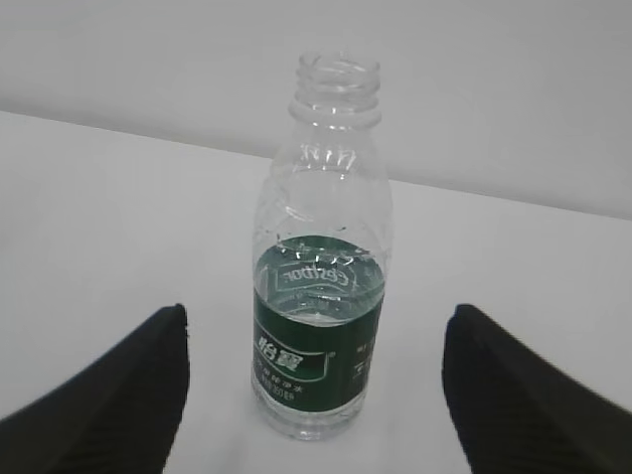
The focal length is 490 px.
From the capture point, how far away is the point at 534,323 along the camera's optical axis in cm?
32.4

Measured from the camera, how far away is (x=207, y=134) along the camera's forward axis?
19.88 inches

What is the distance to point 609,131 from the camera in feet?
1.38

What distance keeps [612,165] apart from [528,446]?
0.44 metres

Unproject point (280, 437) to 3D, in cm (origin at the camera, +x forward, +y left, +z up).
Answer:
(24.3, 1.7, -9.7)

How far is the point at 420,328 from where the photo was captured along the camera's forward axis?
31.1cm

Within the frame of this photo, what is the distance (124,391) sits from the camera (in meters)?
0.08

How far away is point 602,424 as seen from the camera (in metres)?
0.07

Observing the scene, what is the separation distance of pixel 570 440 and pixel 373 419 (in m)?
0.20

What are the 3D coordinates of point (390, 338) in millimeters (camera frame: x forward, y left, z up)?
(302, -46, -62)

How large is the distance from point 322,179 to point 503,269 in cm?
23.9

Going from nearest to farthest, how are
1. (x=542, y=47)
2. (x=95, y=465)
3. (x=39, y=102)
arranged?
(x=95, y=465), (x=542, y=47), (x=39, y=102)

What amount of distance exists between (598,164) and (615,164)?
1.4cm

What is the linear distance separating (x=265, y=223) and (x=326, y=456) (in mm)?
120

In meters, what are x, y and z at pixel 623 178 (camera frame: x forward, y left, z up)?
(0.444, -0.276, 0.053)

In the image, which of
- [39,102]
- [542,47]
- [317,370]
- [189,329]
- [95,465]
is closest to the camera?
[95,465]

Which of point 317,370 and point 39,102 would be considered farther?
point 39,102

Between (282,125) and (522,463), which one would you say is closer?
(522,463)

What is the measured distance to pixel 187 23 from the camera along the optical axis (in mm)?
440

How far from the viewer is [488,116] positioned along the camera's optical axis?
436 millimetres

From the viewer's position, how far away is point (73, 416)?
0.243 feet

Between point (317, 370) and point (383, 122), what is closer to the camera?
point (317, 370)
